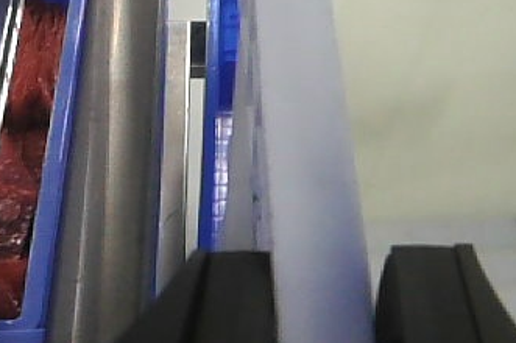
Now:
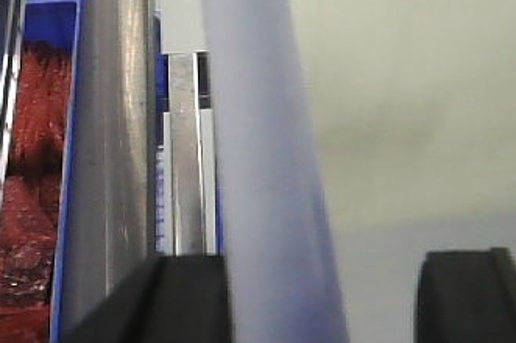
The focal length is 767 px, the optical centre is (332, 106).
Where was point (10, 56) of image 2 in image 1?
[14, 6]
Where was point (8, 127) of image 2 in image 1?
[8, 77]
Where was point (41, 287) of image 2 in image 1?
[18, 241]
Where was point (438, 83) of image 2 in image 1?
[454, 69]
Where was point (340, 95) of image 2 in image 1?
[356, 73]
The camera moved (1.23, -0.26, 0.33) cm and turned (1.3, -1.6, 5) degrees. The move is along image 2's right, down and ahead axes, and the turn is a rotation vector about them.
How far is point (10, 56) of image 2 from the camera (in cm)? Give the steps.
Match in image 1: (14, 6)
Lens distortion: small
Corrected for the turn = (14, 6) rotated by (-1.3, 1.6, -5) degrees = (33, 51)
Parallax in x = 33 - 10 = 23 px
Pixels from centre = 33 - 332 = -299 px
Depth = (focal length * move right - pixels from centre * move ahead) / parallax = (767 * 1.23 - (-299) * 0.33) / 23 = (943.41 - (-98.67)) / 23 = 1042.08 / 23 = 45.3 cm
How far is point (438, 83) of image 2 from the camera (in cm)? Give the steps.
Match in image 1: (454, 69)
Lens distortion: small
Corrected for the turn = (454, 69) rotated by (-1.3, 1.6, -5) degrees = (473, 75)
Parallax in x = 473 - 438 = 35 px
Pixels from centre = 473 - 332 = 141 px
Depth = (focal length * move right - pixels from centre * move ahead) / parallax = (767 * 1.23 - 141 * 0.33) / 35 = (943.41 - 46.53) / 35 = 896.88 / 35 = 25.6 cm
